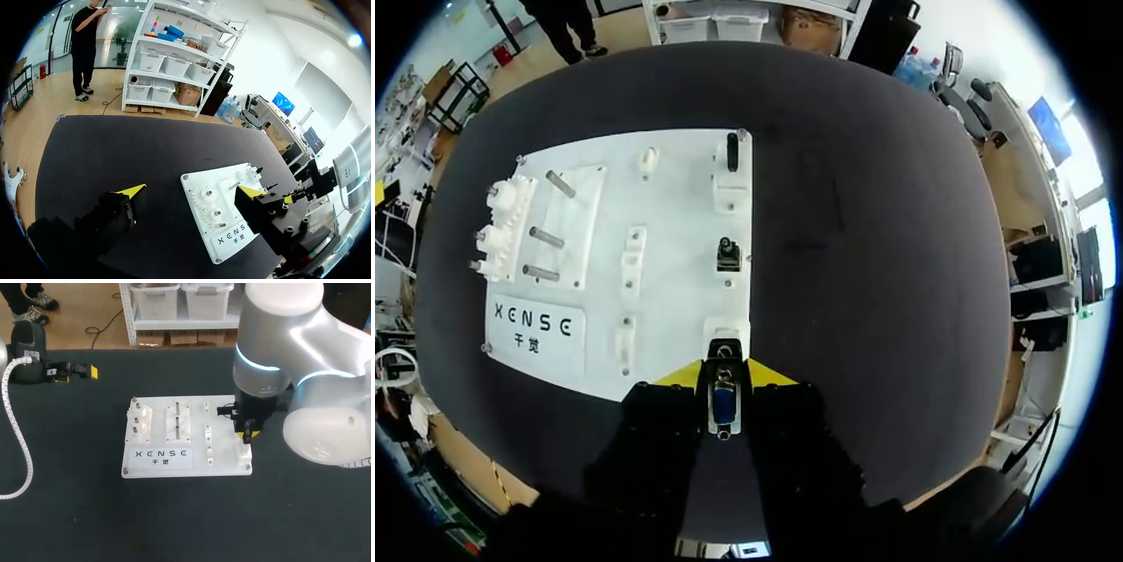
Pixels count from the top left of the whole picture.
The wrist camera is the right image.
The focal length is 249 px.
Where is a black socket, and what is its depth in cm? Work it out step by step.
Pixel: (727, 254)
Opposite edges: (729, 238), (729, 271)
Span in the image = 271 - 238 = 33 px
True span ≈ 2.3 cm
Depth = focal length · true span / span in the image = 249 · 2.3 / 33 = 17.4 cm
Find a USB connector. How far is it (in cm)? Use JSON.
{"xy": [722, 404], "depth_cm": 9.5}
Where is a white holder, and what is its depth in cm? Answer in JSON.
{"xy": [732, 197], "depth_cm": 18.6}
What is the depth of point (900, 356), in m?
0.19
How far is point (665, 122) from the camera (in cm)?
22.3
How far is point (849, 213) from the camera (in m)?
0.21
